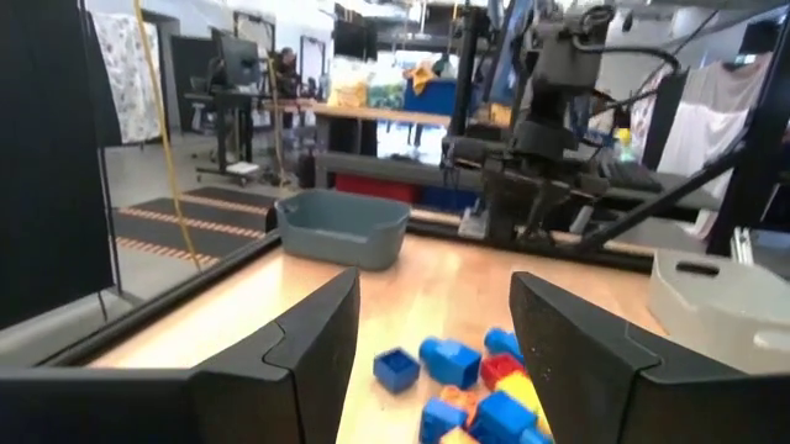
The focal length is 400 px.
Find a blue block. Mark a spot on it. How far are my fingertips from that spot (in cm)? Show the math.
Where the fingertips would meet: pixel (435, 296), depth ≈ 11.0 cm
Blue block: pixel (396, 368), depth ≈ 35.9 cm
Ahead = object depth - fingertip depth = 35.9 - 11.0 = 24.9 cm
Right of the fingertips ≈ -1.1 cm
Down from the fingertips ≈ 10.8 cm
Distance = √(ahead² + right² + down²) = √(24.9² + (-1.1)² + 10.8²) = 27.2 cm
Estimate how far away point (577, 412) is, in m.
0.073
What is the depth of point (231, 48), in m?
3.907
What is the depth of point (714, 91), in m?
4.133
